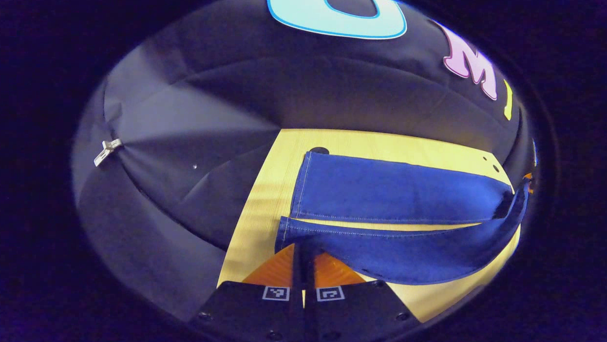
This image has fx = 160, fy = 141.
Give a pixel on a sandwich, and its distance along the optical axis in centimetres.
I can't answer that: there isn't a sandwich in the photo.
Point to a wooden table.
(x=266, y=192)
What is the depth value of pixel (x=337, y=59)? Reply in plain English.
Roughly 24.6 cm from the viewpoint.
What is the depth value of pixel (x=244, y=101)? Reply in plain English.
Depth: 39.0 cm.
